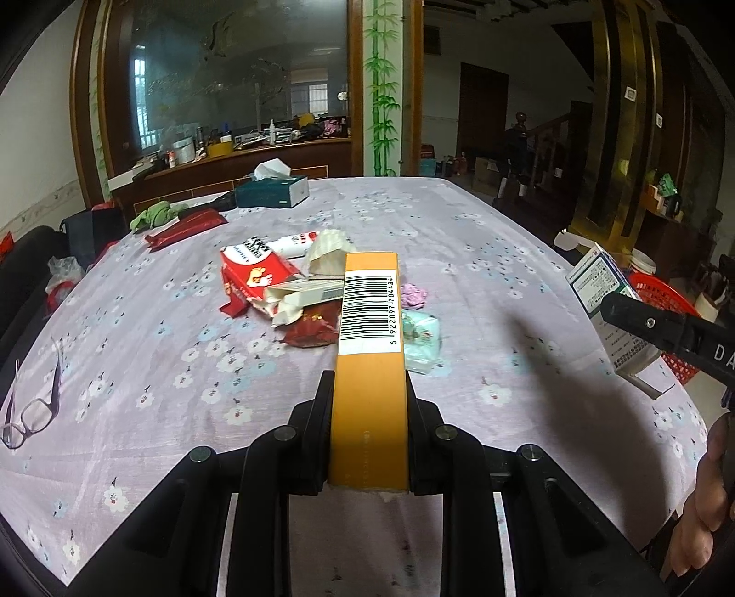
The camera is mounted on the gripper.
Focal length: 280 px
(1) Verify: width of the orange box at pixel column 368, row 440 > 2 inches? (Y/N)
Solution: N
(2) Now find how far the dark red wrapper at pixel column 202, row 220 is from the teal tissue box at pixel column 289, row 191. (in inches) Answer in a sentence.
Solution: As the crow flies, the teal tissue box at pixel column 289, row 191 to the dark red wrapper at pixel column 202, row 220 is 7.4 inches.
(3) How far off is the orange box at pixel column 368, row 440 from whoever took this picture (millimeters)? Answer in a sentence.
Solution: The orange box at pixel column 368, row 440 lies at roughly 79 millimeters from the camera.
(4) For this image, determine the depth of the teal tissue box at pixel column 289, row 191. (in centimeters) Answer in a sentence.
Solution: The distance between the lens and the teal tissue box at pixel column 289, row 191 is 52.3 centimeters.
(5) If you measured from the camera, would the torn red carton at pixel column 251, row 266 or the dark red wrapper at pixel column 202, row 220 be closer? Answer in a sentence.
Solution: Comparing the torn red carton at pixel column 251, row 266 and the dark red wrapper at pixel column 202, row 220, the smaller distance from the camera belongs to the torn red carton.
